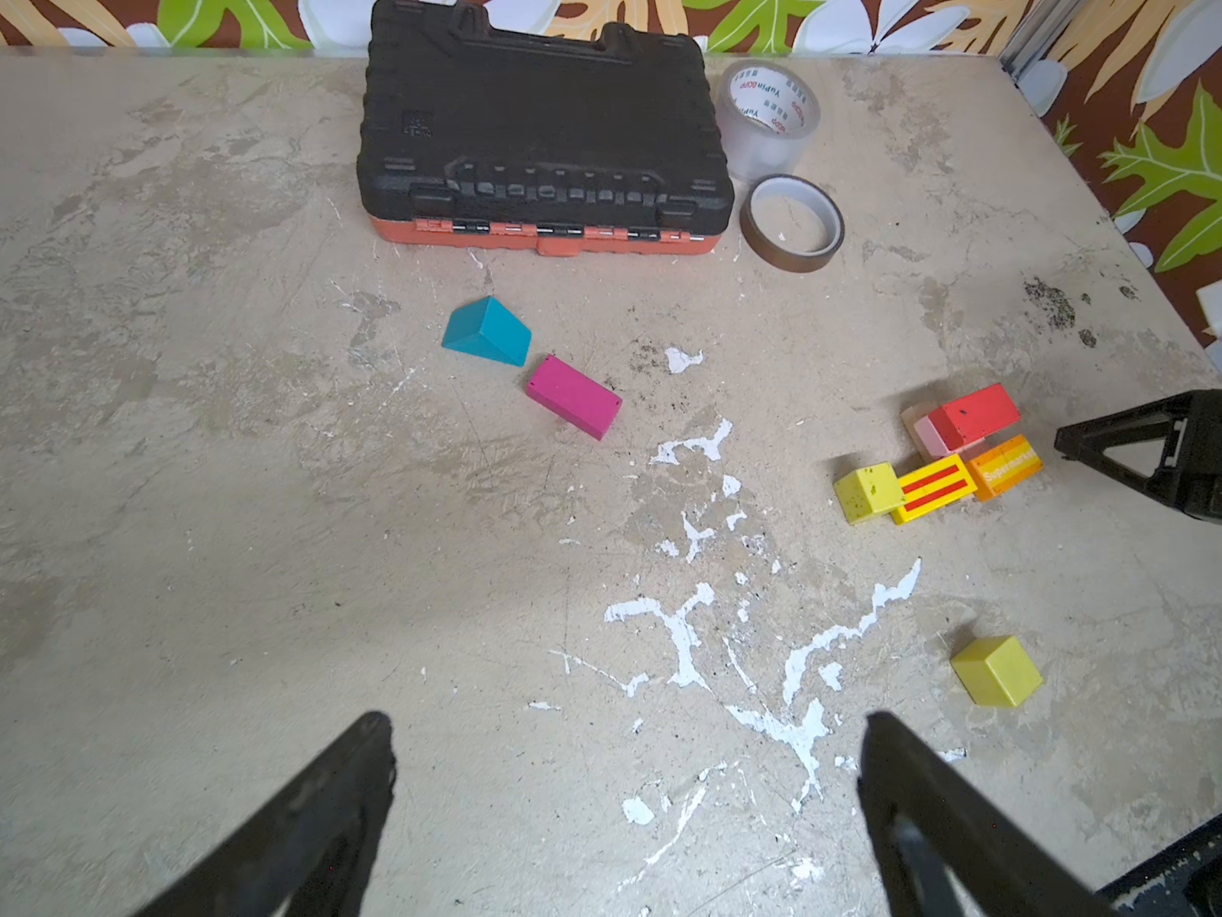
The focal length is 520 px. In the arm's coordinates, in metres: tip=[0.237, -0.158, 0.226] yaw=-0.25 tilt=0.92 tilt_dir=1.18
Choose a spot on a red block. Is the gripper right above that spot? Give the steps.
Red block: at (969, 418)
Where the gripper would land: (551, 725)
Error right in the picture ≈ 0.281 m
Error up in the picture ≈ 0.180 m
Picture right, in the arm's axes = (cos(yaw), sin(yaw)) = (cos(-0.25), sin(-0.25)) = (0.969, -0.247)
Picture up, in the arm's axes = (-sin(yaw), cos(yaw)) = (0.247, 0.969)
Move = error right · picture right + error up · picture up = 0.281 · (0.969, -0.247) + 0.180 · (0.247, 0.969) = (0.317, 0.105) m
Target = tip + move = (0.237, -0.158) + (0.317, 0.105) = (0.554, -0.053) m
Distance to move = √(0.317² + 0.105²) = 0.334 m
Lined up (within 0.02 m)? 0.334 ≥ 0.02, so no
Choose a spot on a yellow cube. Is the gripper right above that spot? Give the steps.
Yellow cube: at (1000, 676)
Where the gripper would land: (551, 725)
Error right in the picture ≈ 0.274 m
Error up in the picture ≈ 0.023 m
Picture right, in the arm's axes = (cos(yaw), sin(yaw)) = (cos(-0.25), sin(-0.25)) = (0.969, -0.247)
Picture up, in the arm's axes = (-sin(yaw), cos(yaw)) = (0.247, 0.969)
Move = error right · picture right + error up · picture up = 0.274 · (0.969, -0.247) + 0.023 · (0.247, 0.969) = (0.271, -0.045) m
Target = tip + move = (0.237, -0.158) + (0.271, -0.045) = (0.508, -0.203) m
Distance to move = √(0.271² + (-0.045)²) = 0.275 m
Lined up (within 0.02 m)? 0.275 ≥ 0.02, so no
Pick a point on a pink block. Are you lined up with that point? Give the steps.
Pink block: at (562, 387)
Where the gripper would land: (551, 725)
Error right in the picture ≈ -0.005 m, after correcting for the viewing angle (in raw pixels, the point is right of the landing spot)
Error up in the picture ≈ 0.193 m
Picture right, in the arm's axes = (cos(yaw), sin(yaw)) = (cos(-0.25), sin(-0.25)) = (0.969, -0.247)
Picture up, in the arm's axes = (-sin(yaw), cos(yaw)) = (0.247, 0.969)
Move = error right · picture right + error up · picture up = -0.005 · (0.969, -0.247) + 0.193 · (0.247, 0.969) = (0.043, 0.188) m
Target = tip + move = (0.237, -0.158) + (0.043, 0.188) = (0.280, 0.030) m
Distance to move = √(0.043² + 0.188²) = 0.193 m
Lined up (within 0.02 m)? 0.193 ≥ 0.02, so no
